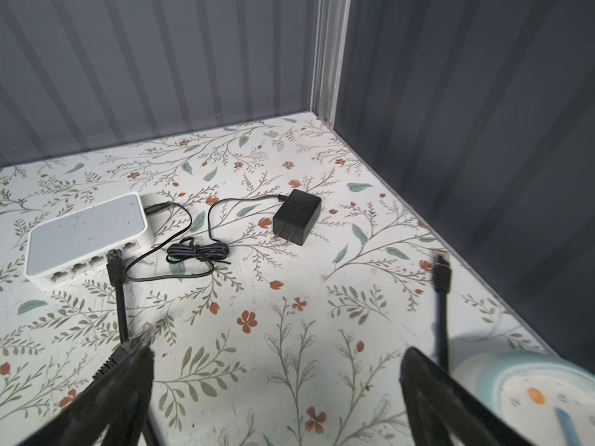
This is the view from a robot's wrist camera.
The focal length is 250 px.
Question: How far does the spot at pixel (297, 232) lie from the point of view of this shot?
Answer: Roughly 9.9 inches from the viewpoint.

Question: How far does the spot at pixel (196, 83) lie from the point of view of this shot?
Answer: Roughly 15.6 inches from the viewpoint.

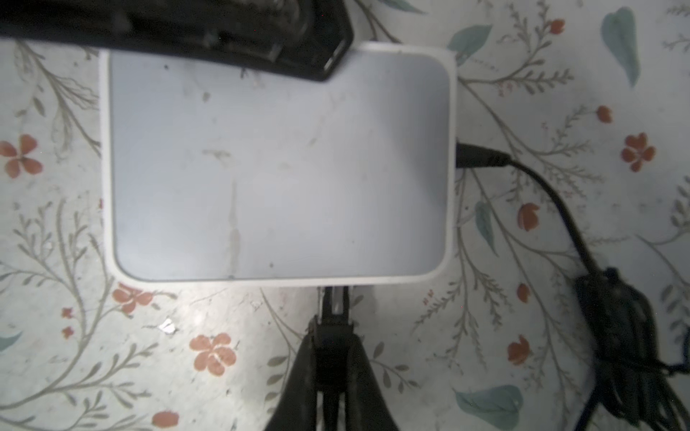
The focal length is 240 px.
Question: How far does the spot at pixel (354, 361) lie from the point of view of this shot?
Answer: Roughly 3.1 inches from the viewpoint.

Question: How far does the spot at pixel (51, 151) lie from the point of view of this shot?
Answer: Roughly 3.4 inches from the viewpoint.

